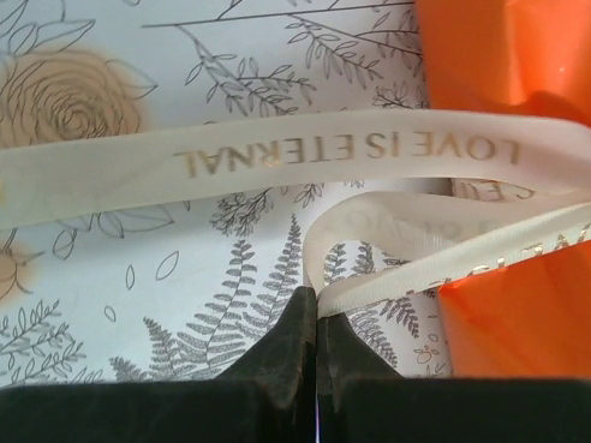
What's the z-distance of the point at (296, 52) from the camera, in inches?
About 6.7 in.
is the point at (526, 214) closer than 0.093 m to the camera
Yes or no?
No.
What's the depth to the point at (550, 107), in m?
About 0.150 m.
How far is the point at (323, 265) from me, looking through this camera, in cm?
About 18.8 cm.
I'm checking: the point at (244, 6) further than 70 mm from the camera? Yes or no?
Yes.
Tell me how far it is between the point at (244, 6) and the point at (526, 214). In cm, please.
About 11.4 cm.
